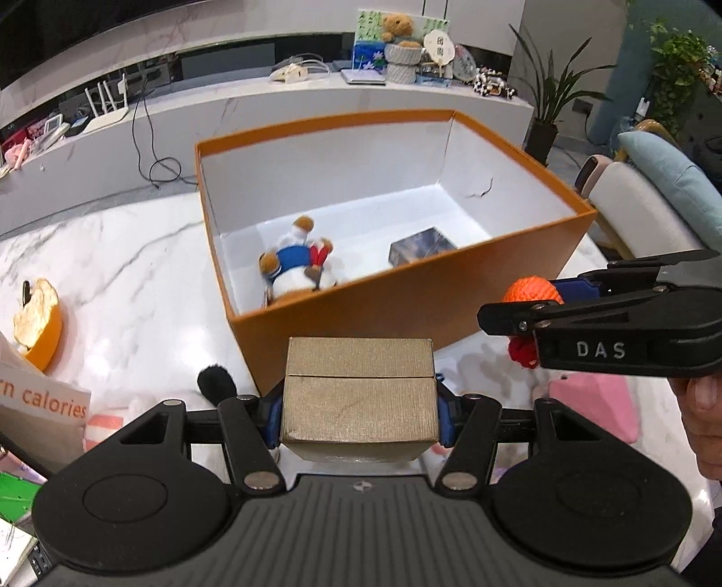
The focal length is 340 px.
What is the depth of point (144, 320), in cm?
23.9
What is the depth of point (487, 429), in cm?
8.1
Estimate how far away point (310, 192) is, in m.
0.31
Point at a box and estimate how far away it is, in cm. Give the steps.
Location: (359, 400)
Edge pixels: (283, 400), (437, 400)
Apparent span = 437 - 283 = 154 px
True span ≈ 5.3 cm
Distance = focal length * true span / apparent span = 340 * 5.3 / 154 = 11.7 cm
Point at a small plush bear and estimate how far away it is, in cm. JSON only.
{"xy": [299, 253], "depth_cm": 22.3}
